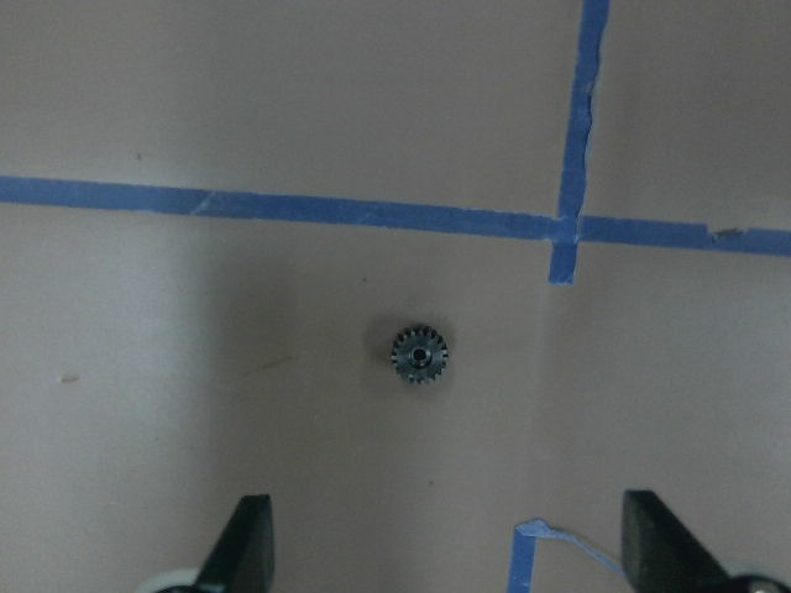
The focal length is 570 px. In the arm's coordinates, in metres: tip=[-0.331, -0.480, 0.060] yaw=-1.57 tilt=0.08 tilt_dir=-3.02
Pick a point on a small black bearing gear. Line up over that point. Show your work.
Small black bearing gear: pixel (418, 355)
Where the gripper would land: (427, 405)
Error right in the image ~ -0.004 m
Error up in the image ~ 0.023 m
Image right, in the arm's axes = (cos(yaw), sin(yaw)) = (cos(-1.57), sin(-1.57)) = (0.001, -1.000)
Image up, in the arm's axes = (-sin(yaw), cos(yaw)) = (1.000, 0.001)
Move = error right * image right + error up * image up = -0.004 * (0.001, -1.000) + 0.023 * (1.000, 0.001) = (0.023, 0.004) m
Goal = tip + move = (-0.331, -0.480) + (0.023, 0.004) = (-0.308, -0.476) m
Distance to move = sqrt(0.023**2 + 0.004**2) = 0.023 m
Lined up already (within 0.02 m)? 0.023 >= 0.02, so no
